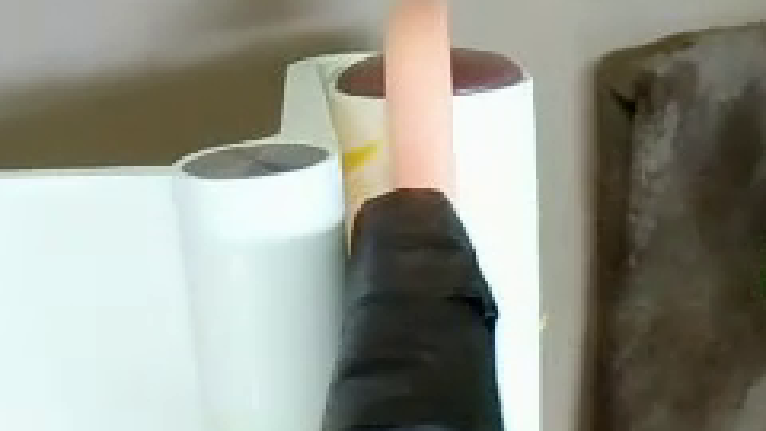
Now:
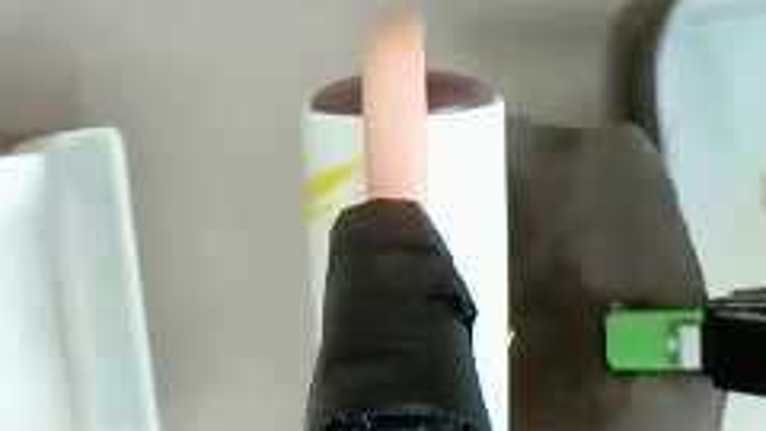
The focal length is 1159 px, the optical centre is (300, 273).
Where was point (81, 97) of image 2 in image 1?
[340, 11]
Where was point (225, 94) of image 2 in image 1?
[507, 4]
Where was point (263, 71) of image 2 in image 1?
out of view
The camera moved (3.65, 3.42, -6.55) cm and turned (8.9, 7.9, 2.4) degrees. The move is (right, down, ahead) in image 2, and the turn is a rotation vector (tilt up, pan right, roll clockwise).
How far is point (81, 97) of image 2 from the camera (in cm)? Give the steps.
Match in image 1: (340, 11)
Lens distortion: small
Without the rotation = (340, 11) rotated by (-8.9, -7.9, -2.4) degrees = (173, 197)
Shift in y = 197 - 97 = 100 px
Pixels from centre = 197 - 273 = -76 px
Depth = (focal length · move down - pixels from centre · move ahead) / shift = (1159 · 3.42 - (-76) · (-6.55)) / 100 = (3963.78 - 497.8) / 100 = 3465.98 / 100 = 34.7 cm
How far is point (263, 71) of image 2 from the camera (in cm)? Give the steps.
Match in image 1: out of view, so can't triangulate
Depth by eye ≈ 39.7 cm
